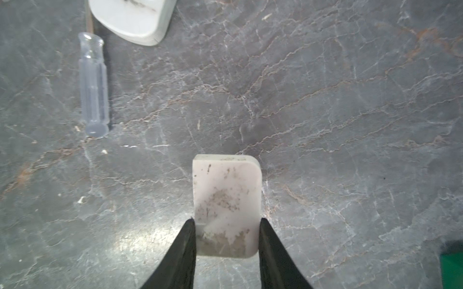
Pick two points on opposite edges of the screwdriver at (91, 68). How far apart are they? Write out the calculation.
Physical size ≈ 2.3 cm
Edges: (79, 69), (106, 67)
Size in pixels = √((106 - 79)² + (69 - 67)²) = 27 px
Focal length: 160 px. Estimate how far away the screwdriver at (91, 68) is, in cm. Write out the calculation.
Depth = focal length · physical size / size in pixels = 160 · 2.3 / 27 = 13.6 cm
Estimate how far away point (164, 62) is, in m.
0.137
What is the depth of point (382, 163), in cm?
13.9
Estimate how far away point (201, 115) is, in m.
0.139
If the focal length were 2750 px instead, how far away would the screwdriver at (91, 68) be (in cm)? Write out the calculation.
Depth = focal length · physical size / size in pixels = 2750 · 2.3 / 27 = 234.3 cm
